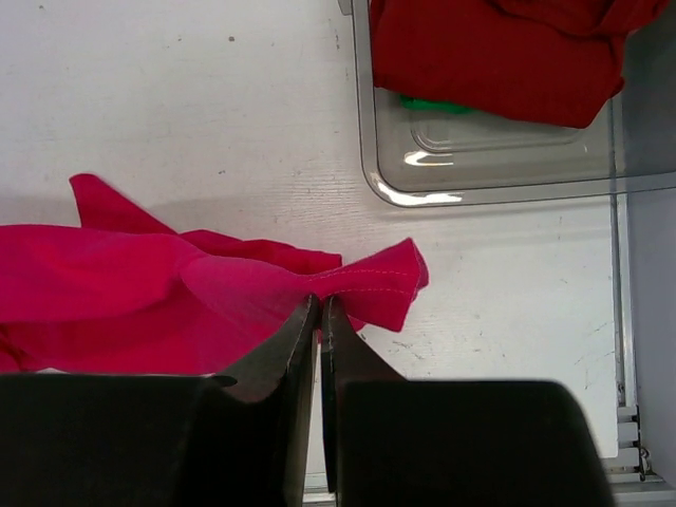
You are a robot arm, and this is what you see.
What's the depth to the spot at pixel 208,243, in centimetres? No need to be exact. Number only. 44
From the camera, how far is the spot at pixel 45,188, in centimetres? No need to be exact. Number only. 45
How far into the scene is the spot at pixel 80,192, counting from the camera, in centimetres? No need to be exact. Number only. 45
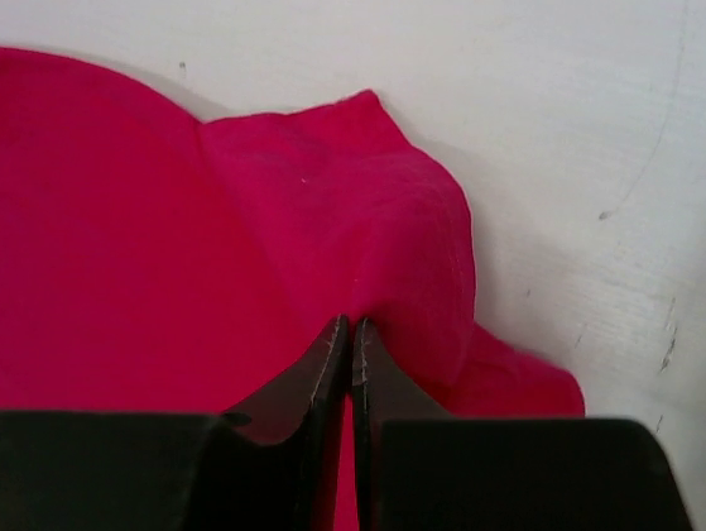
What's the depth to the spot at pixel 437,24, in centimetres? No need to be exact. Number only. 27
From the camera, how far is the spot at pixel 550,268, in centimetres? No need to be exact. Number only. 24
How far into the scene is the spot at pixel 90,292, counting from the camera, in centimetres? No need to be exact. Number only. 33
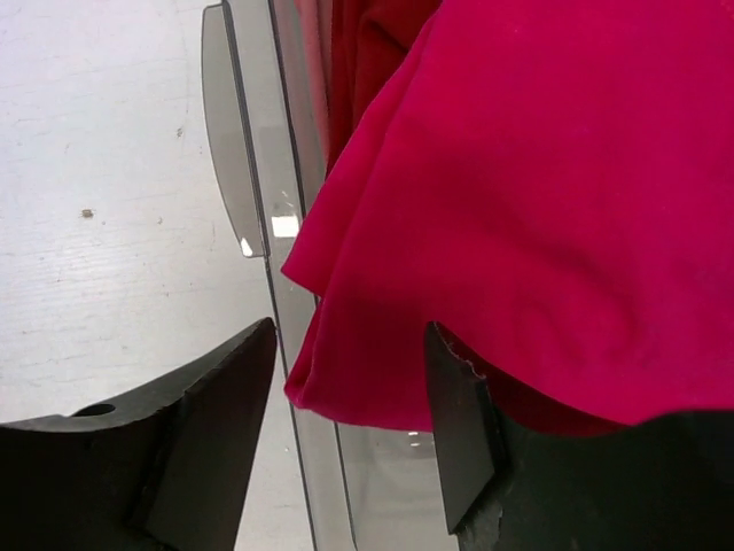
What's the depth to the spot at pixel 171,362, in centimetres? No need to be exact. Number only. 27
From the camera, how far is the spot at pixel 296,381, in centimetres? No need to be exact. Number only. 16
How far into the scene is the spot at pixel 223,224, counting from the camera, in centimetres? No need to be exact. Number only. 26
